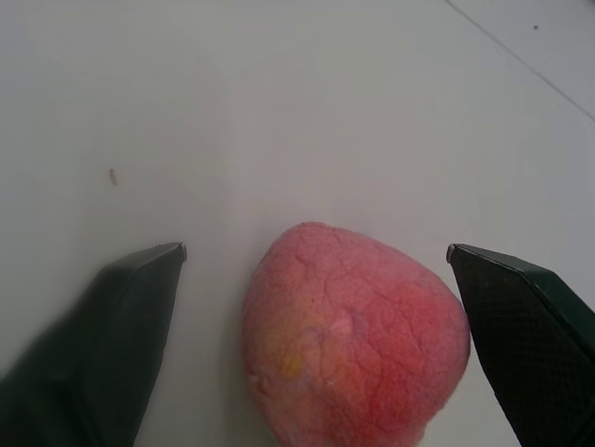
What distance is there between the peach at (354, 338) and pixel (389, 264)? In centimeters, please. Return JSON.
{"estimate_cm": 2.2}

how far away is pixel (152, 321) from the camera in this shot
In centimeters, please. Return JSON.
{"estimate_cm": 7.6}

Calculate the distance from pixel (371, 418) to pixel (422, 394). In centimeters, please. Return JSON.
{"estimate_cm": 1.1}

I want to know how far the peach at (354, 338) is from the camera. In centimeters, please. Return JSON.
{"estimate_cm": 7.5}

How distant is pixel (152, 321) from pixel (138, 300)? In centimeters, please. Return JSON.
{"estimate_cm": 0.8}

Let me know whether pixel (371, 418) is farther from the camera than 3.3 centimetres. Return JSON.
{"estimate": true}

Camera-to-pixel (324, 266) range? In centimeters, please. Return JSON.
{"estimate_cm": 8.5}

